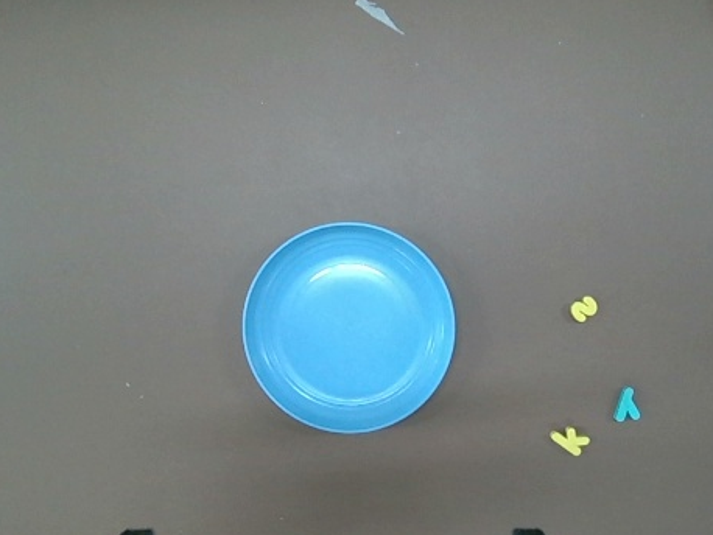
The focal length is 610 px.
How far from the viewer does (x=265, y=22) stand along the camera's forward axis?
0.588 meters

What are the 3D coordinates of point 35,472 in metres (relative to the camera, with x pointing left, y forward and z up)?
(0.323, 0.597, -0.206)

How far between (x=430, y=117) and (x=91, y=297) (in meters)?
0.372

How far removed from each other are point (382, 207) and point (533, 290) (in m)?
0.165

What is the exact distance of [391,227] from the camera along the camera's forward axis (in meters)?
0.583

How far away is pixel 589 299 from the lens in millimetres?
572

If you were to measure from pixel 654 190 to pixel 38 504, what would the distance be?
68.3 centimetres

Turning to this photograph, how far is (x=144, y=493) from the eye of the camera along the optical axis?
1.943ft

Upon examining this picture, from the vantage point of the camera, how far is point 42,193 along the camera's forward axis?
597 millimetres

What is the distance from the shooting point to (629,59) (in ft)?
1.883

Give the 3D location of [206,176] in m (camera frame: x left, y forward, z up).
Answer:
(0.144, 0.590, 0.086)

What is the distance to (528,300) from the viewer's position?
1.892 feet

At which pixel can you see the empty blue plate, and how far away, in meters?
(349, 327), 0.577 meters

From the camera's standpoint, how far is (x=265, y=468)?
0.587m

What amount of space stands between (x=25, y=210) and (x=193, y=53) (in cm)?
22.3
